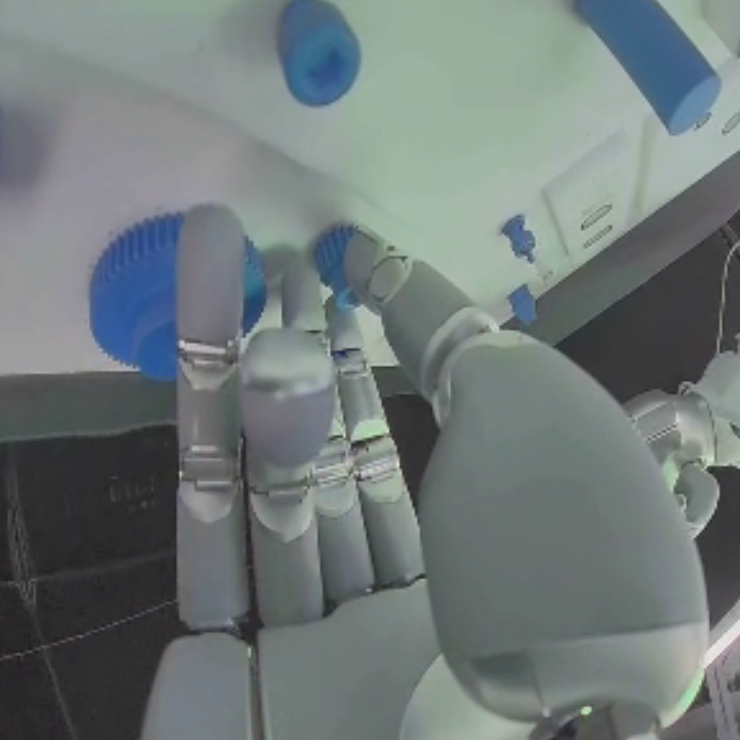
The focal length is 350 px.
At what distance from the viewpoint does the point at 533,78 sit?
0.080 metres

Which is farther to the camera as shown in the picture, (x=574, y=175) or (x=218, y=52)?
(x=574, y=175)

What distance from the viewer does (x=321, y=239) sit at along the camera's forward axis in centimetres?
12.7

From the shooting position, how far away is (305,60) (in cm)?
4.7

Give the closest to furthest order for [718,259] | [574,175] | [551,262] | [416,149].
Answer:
1. [416,149]
2. [574,175]
3. [551,262]
4. [718,259]

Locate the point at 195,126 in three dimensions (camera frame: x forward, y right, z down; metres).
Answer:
(0.072, -0.044, -0.046)

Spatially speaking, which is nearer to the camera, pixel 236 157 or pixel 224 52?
pixel 224 52

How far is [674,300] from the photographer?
22.19 inches

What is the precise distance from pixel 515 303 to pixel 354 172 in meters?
0.217

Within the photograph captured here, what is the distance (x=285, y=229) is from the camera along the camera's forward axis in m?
0.116

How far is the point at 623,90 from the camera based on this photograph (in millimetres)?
102

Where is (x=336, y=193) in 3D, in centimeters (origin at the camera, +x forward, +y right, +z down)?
(11.2, -1.2, -4.8)

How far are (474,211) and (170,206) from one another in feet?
0.407

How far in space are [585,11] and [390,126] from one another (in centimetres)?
5.6

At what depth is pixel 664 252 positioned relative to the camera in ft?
1.265

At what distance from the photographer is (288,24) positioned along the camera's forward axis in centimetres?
4.8

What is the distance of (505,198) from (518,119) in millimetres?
58

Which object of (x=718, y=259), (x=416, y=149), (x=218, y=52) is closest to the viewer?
(x=218, y=52)

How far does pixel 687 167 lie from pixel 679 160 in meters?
0.031

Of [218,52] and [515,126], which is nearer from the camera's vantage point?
[218,52]

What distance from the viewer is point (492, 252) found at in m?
0.193

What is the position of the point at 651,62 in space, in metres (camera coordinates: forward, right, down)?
(0.045, 0.056, -0.054)

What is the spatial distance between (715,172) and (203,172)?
1.326 feet
